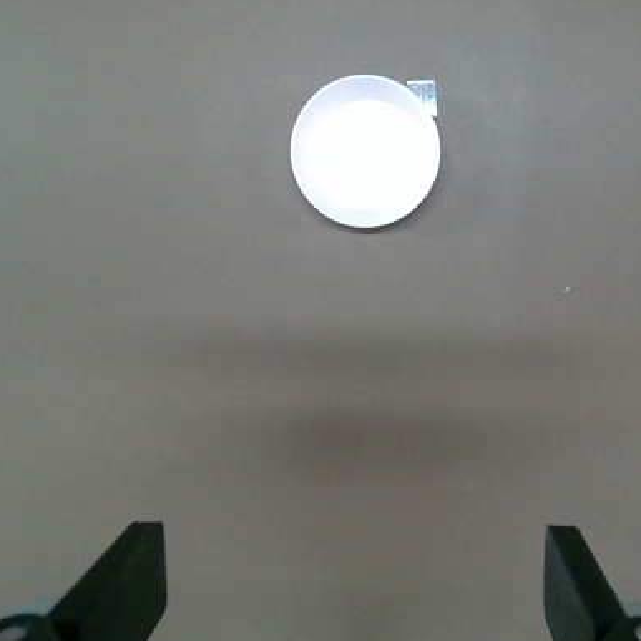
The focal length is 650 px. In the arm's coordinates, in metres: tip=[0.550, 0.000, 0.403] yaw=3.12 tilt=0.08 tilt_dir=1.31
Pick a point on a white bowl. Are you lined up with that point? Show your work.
White bowl: pixel (366, 146)
Where the gripper would land: (395, 288)
Error right in the picture ≈ -0.023 m
Error up in the picture ≈ 0.122 m
Picture right, in the arm's axes = (cos(yaw), sin(yaw)) = (cos(3.12), sin(3.12)) = (-1.000, 0.022)
Picture up, in the arm's axes = (-sin(yaw), cos(yaw)) = (-0.022, -1.000)
Move = error right × picture right + error up × picture up = -0.023 × (-1.000, 0.022) + 0.122 × (-0.022, -1.000) = (0.020, -0.123) m
New position = tip + move = (0.550, 0.000) + (0.020, -0.123) = (0.570, -0.123) m
Length of the move = √(0.020² + (-0.123)²) = 0.125 m
Lined up (within 0.02 m)? 0.125 ≥ 0.02, so no
